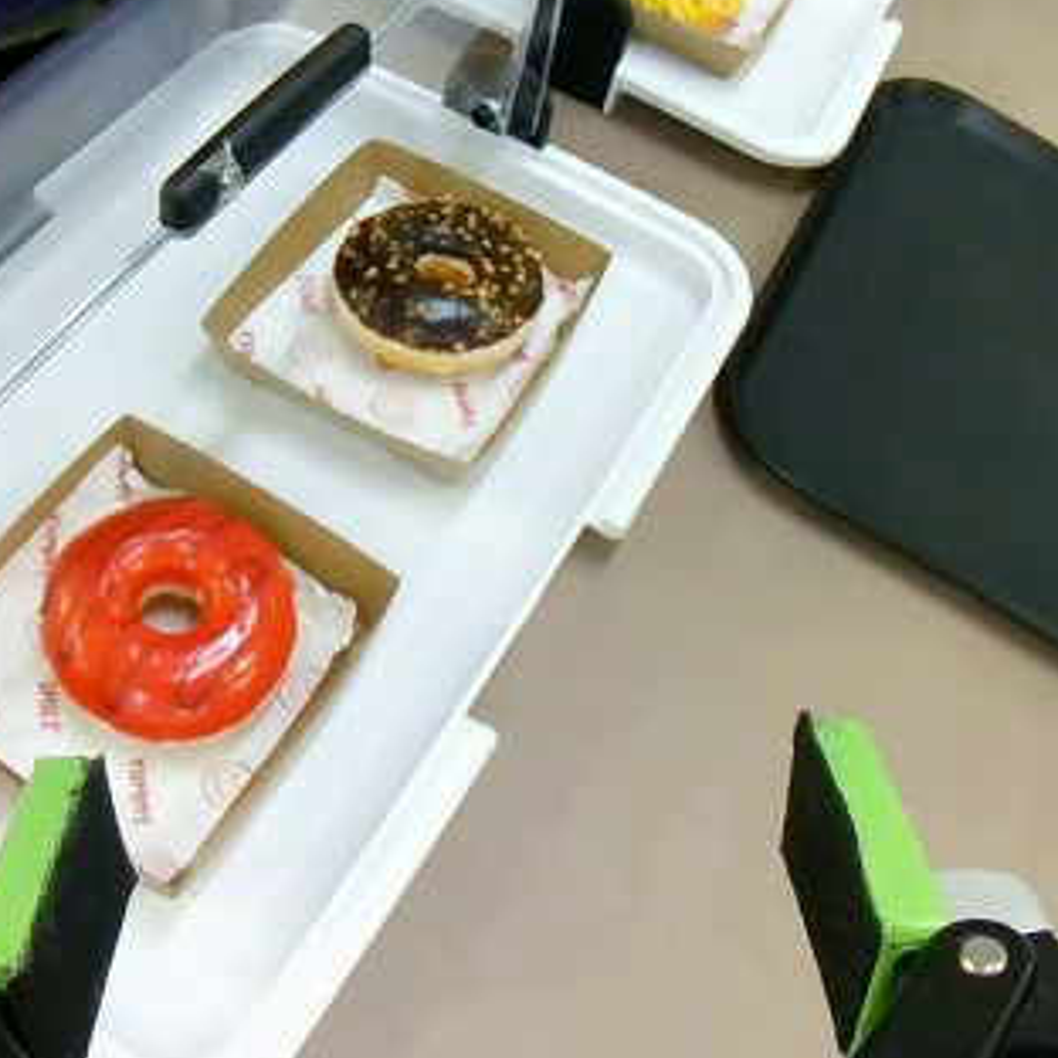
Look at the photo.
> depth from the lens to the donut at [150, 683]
40.5 centimeters.
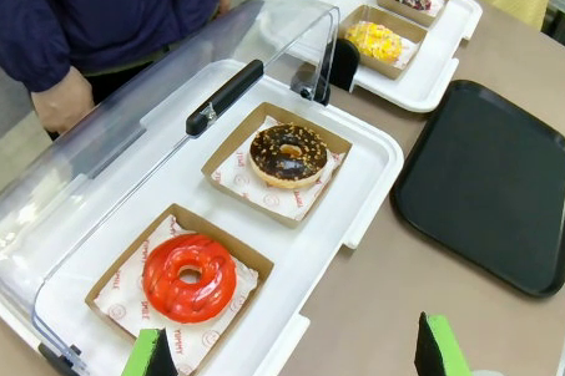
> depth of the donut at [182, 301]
40.5 centimeters.
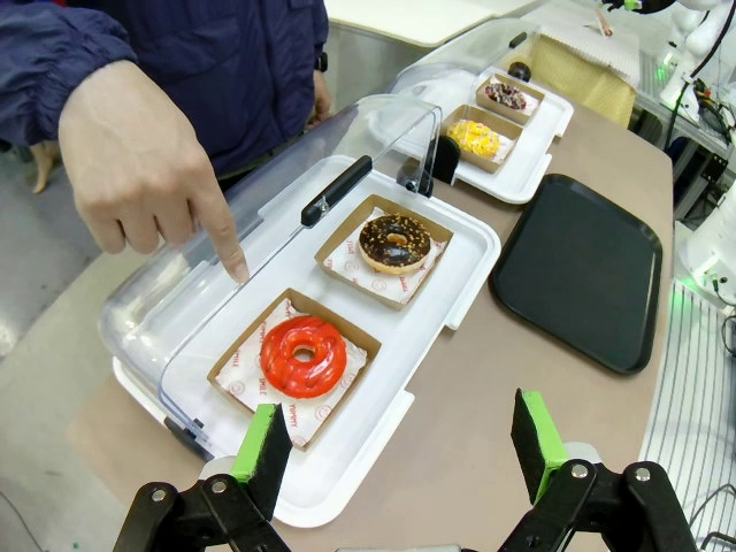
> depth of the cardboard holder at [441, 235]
56.3 centimeters.
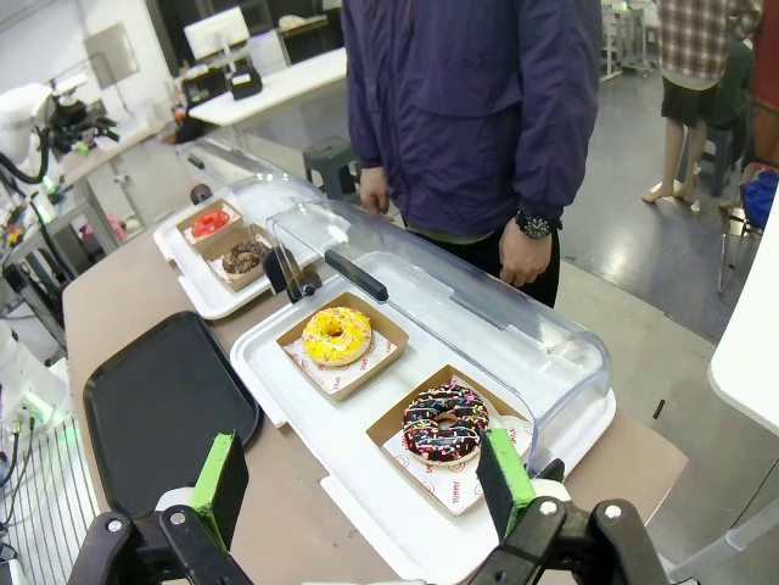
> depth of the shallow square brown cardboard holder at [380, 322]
60.9 centimeters.
